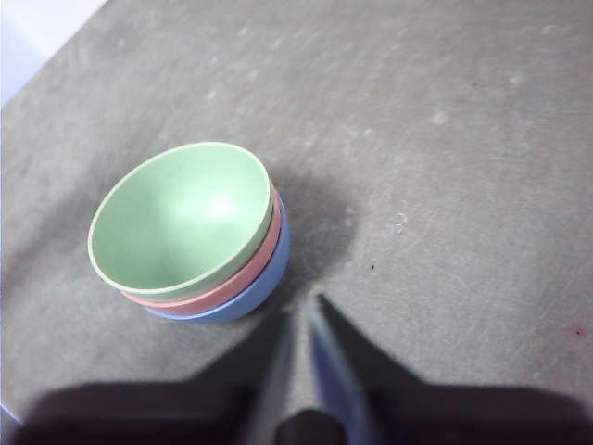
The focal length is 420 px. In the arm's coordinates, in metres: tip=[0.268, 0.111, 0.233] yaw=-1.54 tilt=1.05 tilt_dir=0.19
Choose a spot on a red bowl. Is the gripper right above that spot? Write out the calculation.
Red bowl: at (243, 279)
Spot straight below the gripper: (378, 437)
Gap right in the picture ≈ -0.081 m
Gap up in the picture ≈ 0.093 m
Picture right, in the arm's axes = (cos(yaw), sin(yaw)) = (cos(-1.54), sin(-1.54)) = (0.031, -1.000)
Picture up, in the arm's axes = (-sin(yaw), cos(yaw)) = (1.000, 0.031)
Move = gap right × picture right + gap up × picture up = -0.081 × (0.031, -1.000) + 0.093 × (1.000, 0.031) = (0.090, 0.084) m
New position = tip + move = (0.268, 0.111) + (0.090, 0.084) = (0.358, 0.195) m
Length of the move = √(0.090² + 0.084²) = 0.123 m
Lined up (within 0.02 m)? 0.123 ≥ 0.02, so no
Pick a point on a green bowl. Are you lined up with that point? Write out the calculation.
Green bowl: at (178, 213)
Spot straight below the gripper: (378, 437)
Gap right in the picture ≈ -0.167 m
Gap up in the picture ≈ 0.190 m
Picture right, in the arm's axes = (cos(yaw), sin(yaw)) = (cos(-1.54), sin(-1.54)) = (0.031, -1.000)
Picture up, in the arm's axes = (-sin(yaw), cos(yaw)) = (1.000, 0.031)
Move = gap right × picture right + gap up × picture up = -0.167 × (0.031, -1.000) + 0.190 × (1.000, 0.031) = (0.185, 0.173) m
New position = tip + move = (0.268, 0.111) + (0.185, 0.173) = (0.453, 0.284) m
Length of the move = √(0.185² + 0.173²) = 0.253 m
Lined up (within 0.02 m)? 0.253 ≥ 0.02, so no
